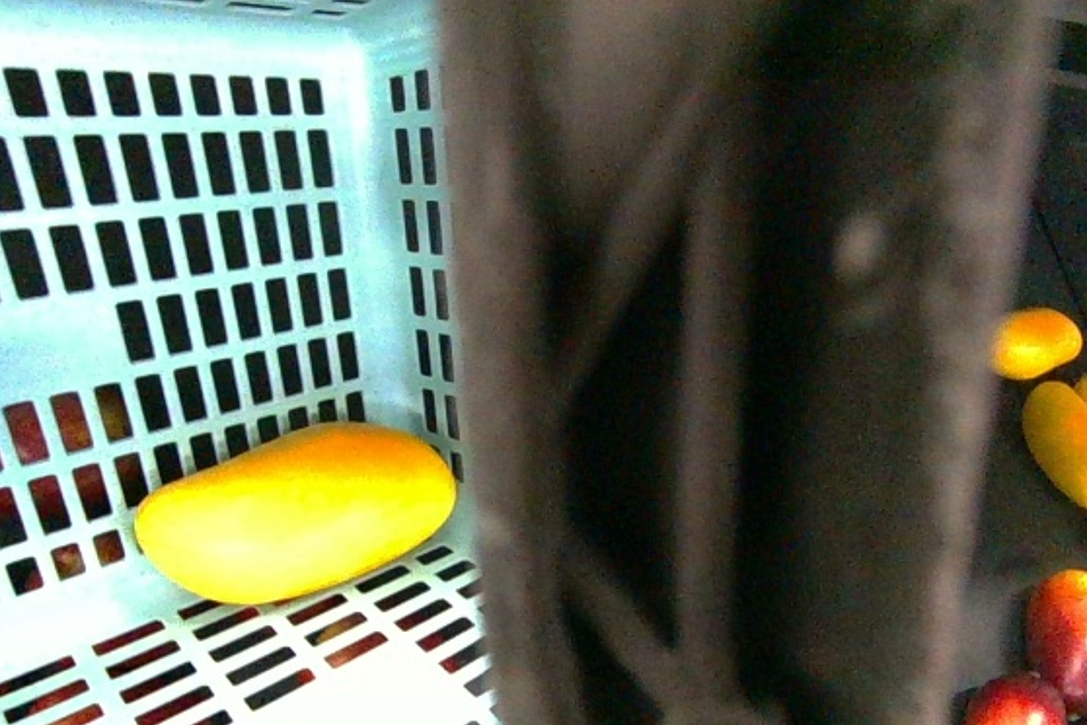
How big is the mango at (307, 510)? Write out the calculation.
True span ≈ 10.6 cm
Endpoints: (162, 572), (438, 456)
Apparent span = √((438 - 162)² + (572 - 456)²) = 299 px
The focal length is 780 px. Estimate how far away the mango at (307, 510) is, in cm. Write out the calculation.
Distance = focal length × true span / apparent span = 780 × 10.6 / 299 = 27.7 cm
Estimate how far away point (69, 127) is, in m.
0.24
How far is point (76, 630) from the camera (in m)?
0.28
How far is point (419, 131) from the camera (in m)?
0.28
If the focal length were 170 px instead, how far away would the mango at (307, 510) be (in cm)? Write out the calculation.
Distance = focal length × true span / apparent span = 170 × 10.6 / 299 = 6.0 cm
